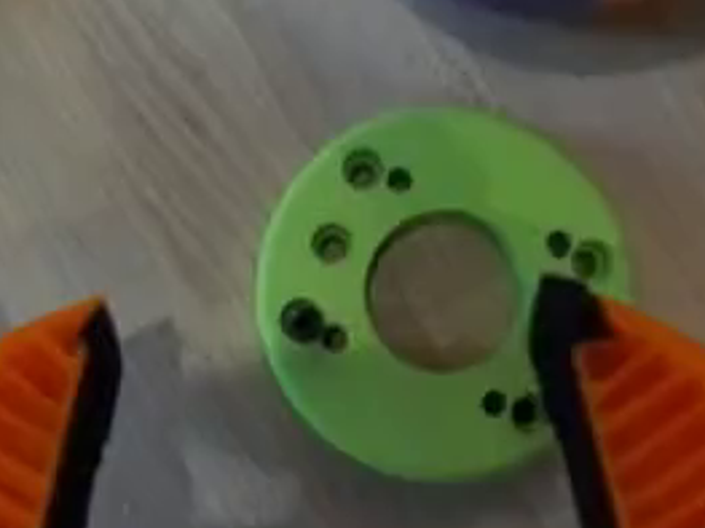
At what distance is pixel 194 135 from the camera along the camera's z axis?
25.2cm

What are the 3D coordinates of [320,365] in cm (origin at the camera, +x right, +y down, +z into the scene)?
(-0.8, 2.4, 22.5)

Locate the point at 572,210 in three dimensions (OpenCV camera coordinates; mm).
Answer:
(51, -12, 234)

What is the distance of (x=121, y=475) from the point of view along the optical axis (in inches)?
9.42

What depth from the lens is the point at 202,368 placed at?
24.4 cm

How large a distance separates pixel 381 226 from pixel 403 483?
2.54 inches

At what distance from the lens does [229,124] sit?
253 millimetres

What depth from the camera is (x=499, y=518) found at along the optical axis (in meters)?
0.24

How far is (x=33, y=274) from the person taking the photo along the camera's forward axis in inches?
9.67

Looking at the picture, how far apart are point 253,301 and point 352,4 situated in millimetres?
82

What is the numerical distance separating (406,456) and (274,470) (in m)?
0.04

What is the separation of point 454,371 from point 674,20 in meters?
0.11

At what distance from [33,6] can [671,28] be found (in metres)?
0.17

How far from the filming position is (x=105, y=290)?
245mm

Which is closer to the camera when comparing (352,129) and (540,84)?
(352,129)

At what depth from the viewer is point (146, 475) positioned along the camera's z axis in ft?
0.79

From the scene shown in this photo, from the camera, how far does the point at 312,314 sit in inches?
9.13

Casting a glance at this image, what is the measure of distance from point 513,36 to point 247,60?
0.227ft

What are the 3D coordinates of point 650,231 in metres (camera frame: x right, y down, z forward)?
(0.075, -0.008, 0.254)
